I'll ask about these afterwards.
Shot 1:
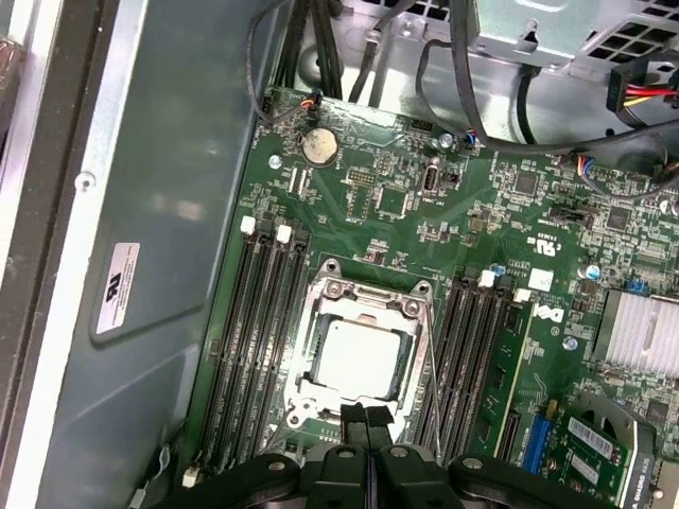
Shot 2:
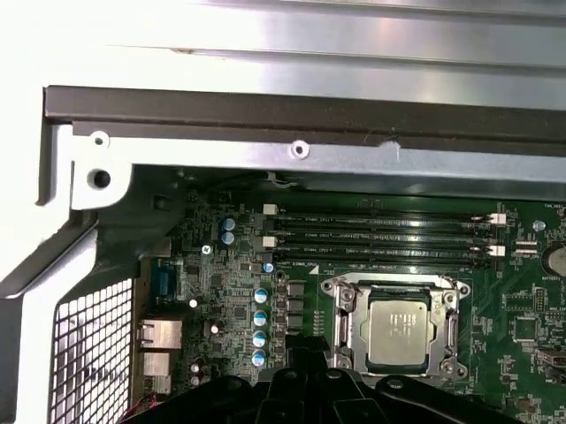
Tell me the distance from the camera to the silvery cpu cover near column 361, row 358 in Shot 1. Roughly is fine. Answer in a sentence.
I'd estimate 24 cm.
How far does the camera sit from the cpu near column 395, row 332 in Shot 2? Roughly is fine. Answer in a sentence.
The depth is 23 cm.
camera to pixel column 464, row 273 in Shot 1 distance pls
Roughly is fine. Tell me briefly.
23 cm or so.
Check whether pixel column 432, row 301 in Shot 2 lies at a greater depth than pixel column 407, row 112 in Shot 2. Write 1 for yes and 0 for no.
1
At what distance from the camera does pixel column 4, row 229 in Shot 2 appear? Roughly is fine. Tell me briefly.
Somewhere near 9 cm.
